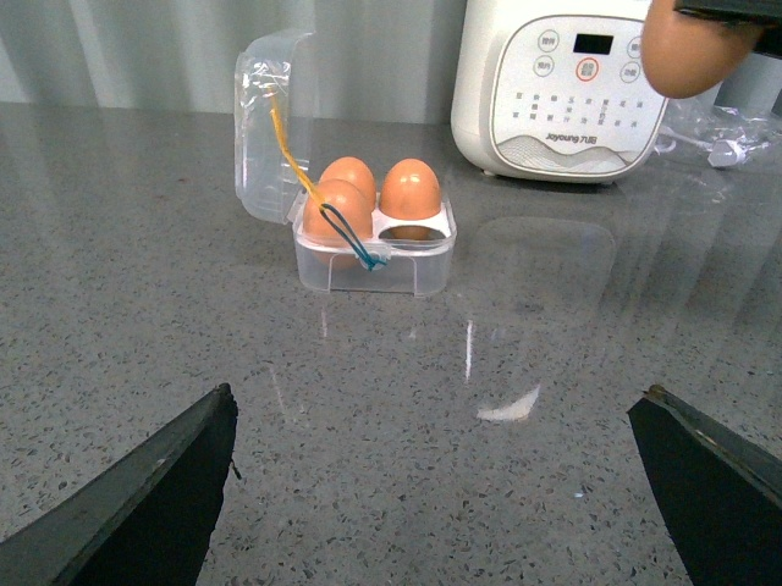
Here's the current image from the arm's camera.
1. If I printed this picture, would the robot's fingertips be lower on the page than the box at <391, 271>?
Yes
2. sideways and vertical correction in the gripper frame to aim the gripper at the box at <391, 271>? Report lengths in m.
Left: 0.008 meters, down: 0.062 meters
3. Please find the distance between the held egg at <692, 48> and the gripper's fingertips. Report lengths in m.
Roughly 0.173 meters
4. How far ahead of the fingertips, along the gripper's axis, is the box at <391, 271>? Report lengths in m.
Roughly 0.184 meters
